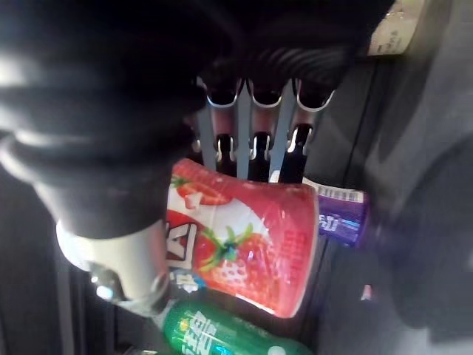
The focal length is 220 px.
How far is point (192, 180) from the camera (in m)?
0.096
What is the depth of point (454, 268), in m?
0.068
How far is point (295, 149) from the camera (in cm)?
12.6
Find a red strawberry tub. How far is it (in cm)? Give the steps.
Location: (242, 237)
Endpoints: (226, 292), (250, 182)
Apparent span = sqrt((250 - 226)^2 + (292 - 182)^2) = 113 px
Real span ≈ 4.5 cm
Depth = focal length * real span / apparent span = 220 * 4.5 / 113 = 8.8 cm
